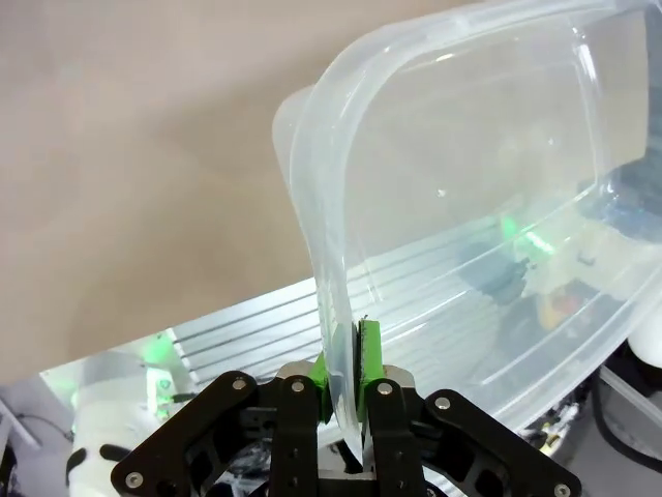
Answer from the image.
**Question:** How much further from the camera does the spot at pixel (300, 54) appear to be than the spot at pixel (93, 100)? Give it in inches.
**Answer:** 1.9 inches

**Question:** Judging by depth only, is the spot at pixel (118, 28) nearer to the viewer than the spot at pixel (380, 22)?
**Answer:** yes

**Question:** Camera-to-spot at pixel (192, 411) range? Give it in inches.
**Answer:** 3.9 inches

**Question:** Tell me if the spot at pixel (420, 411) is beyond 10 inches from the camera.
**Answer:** no

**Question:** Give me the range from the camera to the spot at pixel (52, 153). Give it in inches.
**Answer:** 9.8 inches

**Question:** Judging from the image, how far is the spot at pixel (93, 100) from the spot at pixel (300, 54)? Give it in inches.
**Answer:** 7.2 inches

